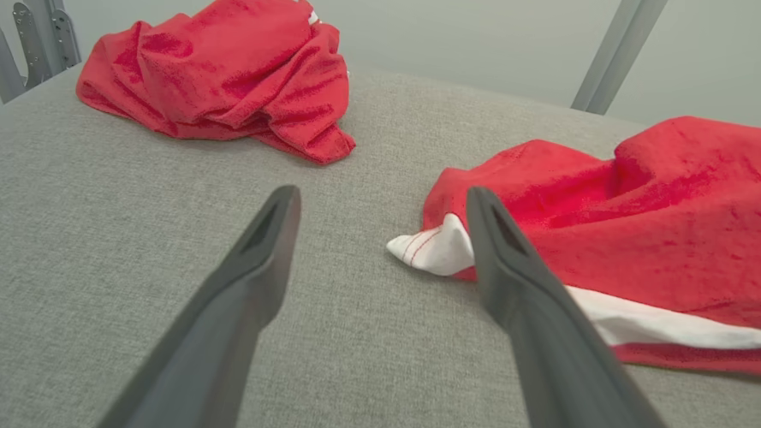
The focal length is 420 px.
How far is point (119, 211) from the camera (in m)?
0.23
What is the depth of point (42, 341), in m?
0.17
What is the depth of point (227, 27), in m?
0.28
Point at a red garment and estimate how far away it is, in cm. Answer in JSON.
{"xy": [222, 75], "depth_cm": 26.0}
